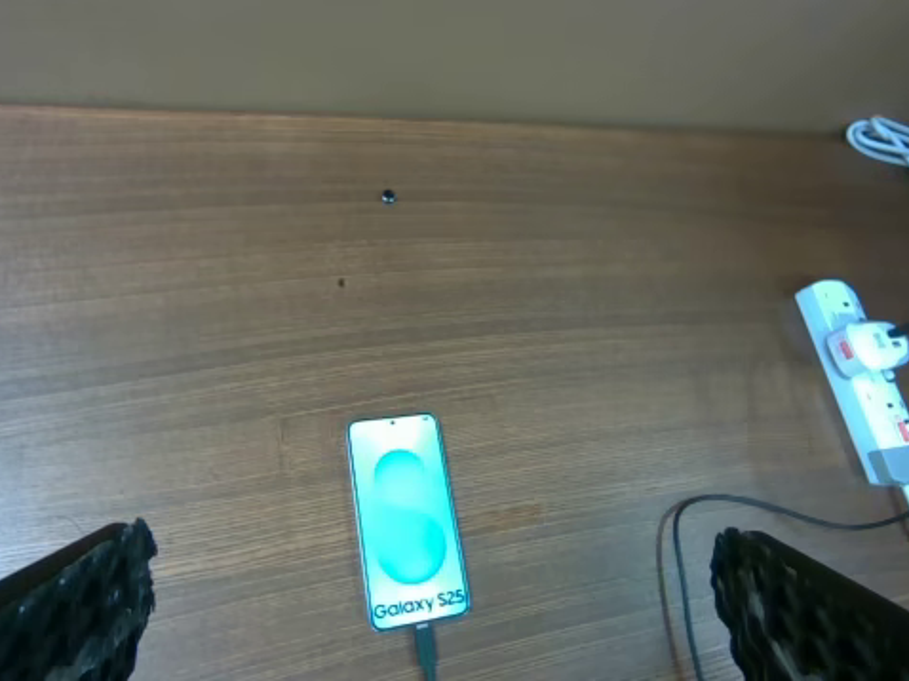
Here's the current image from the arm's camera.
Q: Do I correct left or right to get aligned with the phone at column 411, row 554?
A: Left.
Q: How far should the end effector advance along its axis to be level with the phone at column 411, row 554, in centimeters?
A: 25.0 centimeters.
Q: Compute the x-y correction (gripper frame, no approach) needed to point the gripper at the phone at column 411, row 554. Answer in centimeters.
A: Left: 2.3 centimeters and down: 25.2 centimeters.
